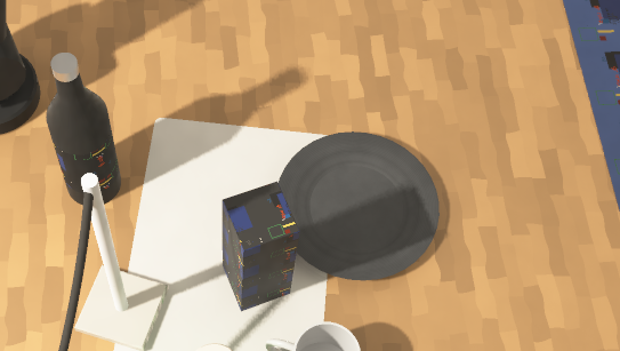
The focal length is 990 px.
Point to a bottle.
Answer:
[81, 132]

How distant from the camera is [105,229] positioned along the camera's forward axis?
1.09m

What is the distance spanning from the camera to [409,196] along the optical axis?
1436 mm

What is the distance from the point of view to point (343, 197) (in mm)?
1432

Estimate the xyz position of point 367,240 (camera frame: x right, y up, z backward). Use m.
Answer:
(0.081, -0.092, -1.403)

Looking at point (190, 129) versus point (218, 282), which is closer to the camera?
point (218, 282)

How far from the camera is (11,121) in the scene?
1424 millimetres

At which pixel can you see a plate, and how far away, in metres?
(360, 205), 1.428 metres

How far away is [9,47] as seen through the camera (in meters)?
1.34

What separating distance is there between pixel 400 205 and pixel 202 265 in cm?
29.6

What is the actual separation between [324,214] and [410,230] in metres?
0.12

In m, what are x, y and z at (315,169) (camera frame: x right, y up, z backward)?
(0.008, 0.008, -1.444)

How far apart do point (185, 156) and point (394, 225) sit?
319mm

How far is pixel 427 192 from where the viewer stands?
4.702 ft

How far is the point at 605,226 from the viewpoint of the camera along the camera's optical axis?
1.45 m

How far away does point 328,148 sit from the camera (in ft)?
4.78

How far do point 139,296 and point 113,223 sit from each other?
0.402 ft
